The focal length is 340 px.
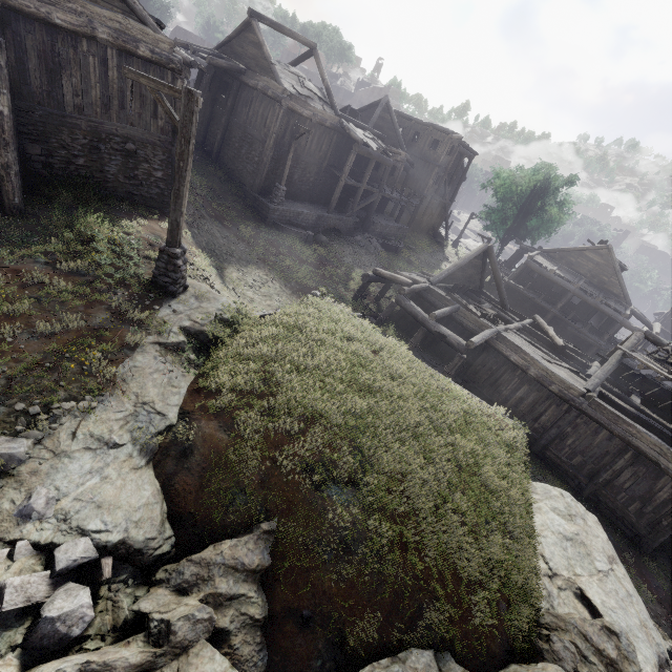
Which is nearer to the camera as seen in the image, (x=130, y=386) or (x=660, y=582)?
(x=130, y=386)

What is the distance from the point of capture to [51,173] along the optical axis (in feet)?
36.4

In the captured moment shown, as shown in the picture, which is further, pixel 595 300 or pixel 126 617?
pixel 595 300

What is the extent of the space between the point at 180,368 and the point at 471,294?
1949 centimetres

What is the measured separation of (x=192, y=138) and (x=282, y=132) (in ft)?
51.9

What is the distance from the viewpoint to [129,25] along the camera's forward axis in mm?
10234

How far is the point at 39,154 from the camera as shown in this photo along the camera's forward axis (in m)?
10.6

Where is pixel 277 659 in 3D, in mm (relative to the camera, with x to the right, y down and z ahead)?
(-862, 4794, 4973)

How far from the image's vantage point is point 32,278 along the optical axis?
25.0ft

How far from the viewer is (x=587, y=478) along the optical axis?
14.7 m

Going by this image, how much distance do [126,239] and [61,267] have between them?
2.29 metres

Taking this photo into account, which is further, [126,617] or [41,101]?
[41,101]

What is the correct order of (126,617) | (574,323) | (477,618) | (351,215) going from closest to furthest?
(126,617)
(477,618)
(351,215)
(574,323)

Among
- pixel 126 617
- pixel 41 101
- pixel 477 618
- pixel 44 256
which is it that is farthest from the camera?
pixel 41 101

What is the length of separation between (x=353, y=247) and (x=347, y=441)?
837 inches

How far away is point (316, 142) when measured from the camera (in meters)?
23.0

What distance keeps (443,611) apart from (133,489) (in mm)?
5502

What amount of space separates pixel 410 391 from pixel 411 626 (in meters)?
4.55

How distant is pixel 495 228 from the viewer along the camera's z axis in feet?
136

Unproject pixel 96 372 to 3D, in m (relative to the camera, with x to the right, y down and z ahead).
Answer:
(-4.57, 0.69, 6.40)

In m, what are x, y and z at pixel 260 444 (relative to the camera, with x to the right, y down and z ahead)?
(-1.41, 2.04, 6.30)

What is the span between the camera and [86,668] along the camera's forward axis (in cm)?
363

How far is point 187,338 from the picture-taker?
8547 millimetres
